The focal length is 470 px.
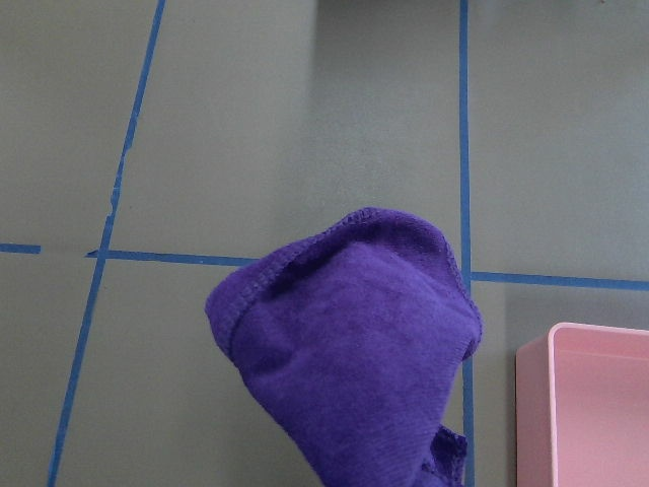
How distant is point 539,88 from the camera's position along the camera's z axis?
0.571 metres

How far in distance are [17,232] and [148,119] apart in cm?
19.8

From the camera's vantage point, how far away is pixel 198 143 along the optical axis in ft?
1.844

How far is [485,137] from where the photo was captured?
55.4cm

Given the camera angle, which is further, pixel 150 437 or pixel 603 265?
pixel 603 265

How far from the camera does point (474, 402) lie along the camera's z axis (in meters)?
0.467

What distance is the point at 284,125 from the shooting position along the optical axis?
56.6 centimetres

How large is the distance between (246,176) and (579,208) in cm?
37.9

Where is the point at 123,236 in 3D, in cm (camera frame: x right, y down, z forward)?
(-22.9, -0.6, 53.0)

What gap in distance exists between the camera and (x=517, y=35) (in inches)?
23.42

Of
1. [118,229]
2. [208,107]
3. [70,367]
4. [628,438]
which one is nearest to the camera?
[628,438]

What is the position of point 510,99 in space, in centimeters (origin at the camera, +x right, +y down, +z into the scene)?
(22.4, -17.2, 56.7)

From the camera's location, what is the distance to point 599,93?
567mm

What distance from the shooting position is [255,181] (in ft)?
1.790

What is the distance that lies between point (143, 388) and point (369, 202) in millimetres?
311

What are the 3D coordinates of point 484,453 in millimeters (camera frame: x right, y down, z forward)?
(153, 204, 453)

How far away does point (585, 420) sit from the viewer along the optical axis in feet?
1.493

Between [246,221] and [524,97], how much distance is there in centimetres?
36.5

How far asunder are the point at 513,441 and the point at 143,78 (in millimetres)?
591

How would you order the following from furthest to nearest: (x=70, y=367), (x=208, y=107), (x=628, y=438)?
(x=208, y=107)
(x=70, y=367)
(x=628, y=438)

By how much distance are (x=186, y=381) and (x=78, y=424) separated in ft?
0.372

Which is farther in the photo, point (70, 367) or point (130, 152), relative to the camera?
point (130, 152)

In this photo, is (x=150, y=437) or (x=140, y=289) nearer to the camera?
(x=150, y=437)
